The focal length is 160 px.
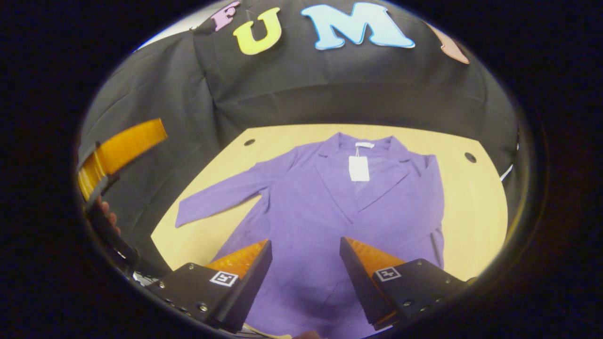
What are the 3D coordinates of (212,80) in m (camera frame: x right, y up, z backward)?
(-0.477, 0.656, -0.579)

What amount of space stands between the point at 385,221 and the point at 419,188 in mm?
123

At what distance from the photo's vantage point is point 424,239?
182 millimetres

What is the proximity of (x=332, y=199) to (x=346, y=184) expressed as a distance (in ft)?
0.151

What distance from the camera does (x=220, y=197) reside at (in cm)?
33.2

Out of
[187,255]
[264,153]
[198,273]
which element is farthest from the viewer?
[264,153]

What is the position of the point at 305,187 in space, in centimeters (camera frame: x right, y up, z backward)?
(1.6, -0.7, -31.1)

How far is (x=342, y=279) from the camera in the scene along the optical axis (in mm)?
172

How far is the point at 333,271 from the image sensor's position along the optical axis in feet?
0.612

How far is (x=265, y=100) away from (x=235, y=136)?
382 mm

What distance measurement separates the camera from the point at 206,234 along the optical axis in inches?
10.68

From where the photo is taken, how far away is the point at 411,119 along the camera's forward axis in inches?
15.41

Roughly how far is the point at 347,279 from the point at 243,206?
0.821 ft

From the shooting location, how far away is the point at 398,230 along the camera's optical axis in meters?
0.210

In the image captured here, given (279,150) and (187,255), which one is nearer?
(187,255)

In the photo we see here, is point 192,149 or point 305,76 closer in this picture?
point 305,76

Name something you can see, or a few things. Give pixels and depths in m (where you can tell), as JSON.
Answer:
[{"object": "purple jacket", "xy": [310, 207], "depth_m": 0.275}, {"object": "white tag", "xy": [359, 168], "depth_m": 0.311}, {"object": "wooden table", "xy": [476, 198]}]

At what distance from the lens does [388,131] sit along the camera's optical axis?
1.345 ft
